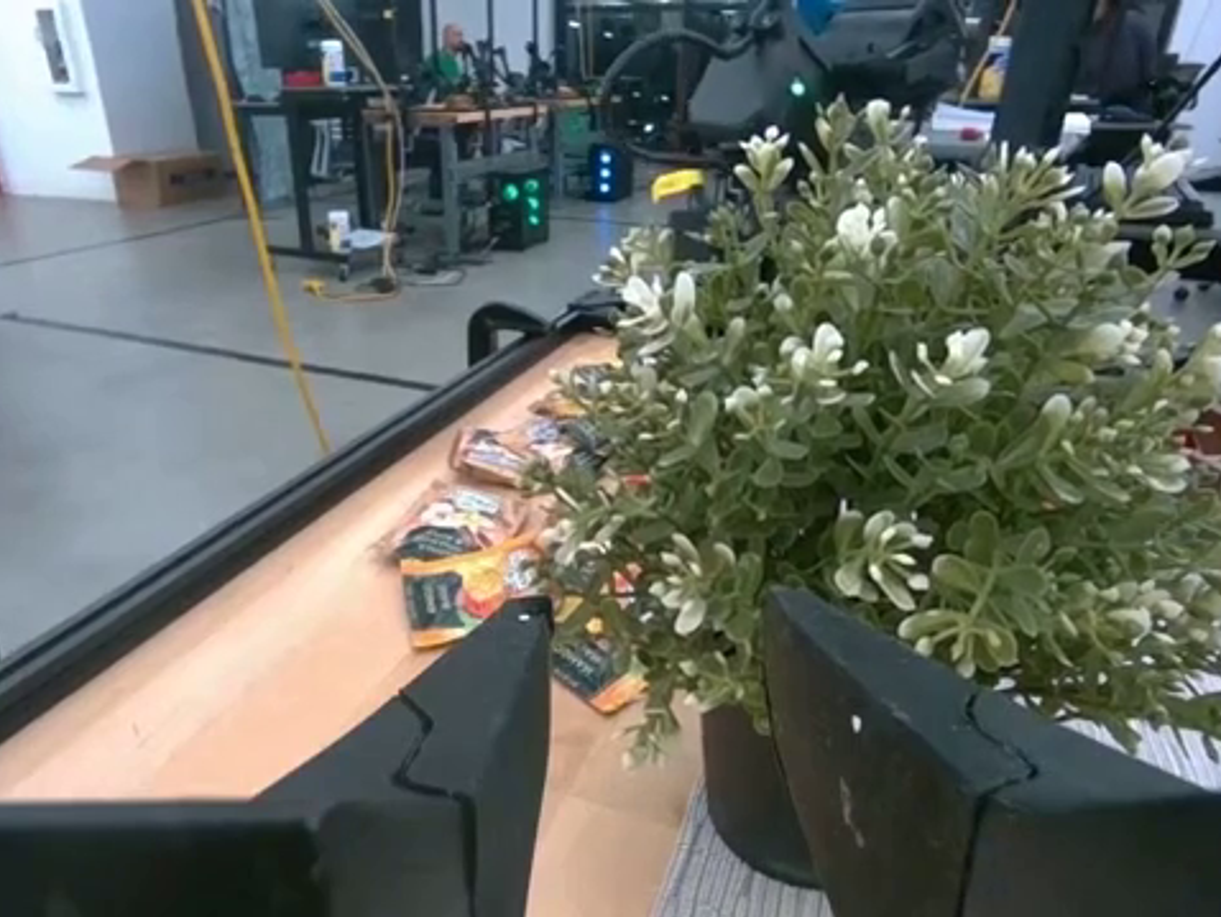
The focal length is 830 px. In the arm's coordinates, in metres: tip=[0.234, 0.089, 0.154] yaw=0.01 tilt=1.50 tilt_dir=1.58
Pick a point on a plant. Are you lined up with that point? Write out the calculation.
Plant: pixel (948, 438)
Where the gripper would land, going straight down: below the picture
Error right in the picture ≈ 0.062 m
Error up in the picture ≈ 0.054 m
Picture right, in the arm's axes = (cos(yaw), sin(yaw)) = (cos(0.01), sin(0.01)) = (1.000, 0.010)
Picture up, in the arm's axes = (-sin(yaw), cos(yaw)) = (-0.010, 1.000)
Move = error right × picture right + error up × picture up = 0.062 × (1.000, 0.010) + 0.054 × (-0.010, 1.000) = (0.061, 0.055) m
Goal = tip + move = (0.234, 0.089) + (0.061, 0.055) = (0.295, 0.144) m
Length of the move = √(0.061² + 0.055²) = 0.082 m
Lined up (within 0.02 m)? 0.082 ≥ 0.02, so no
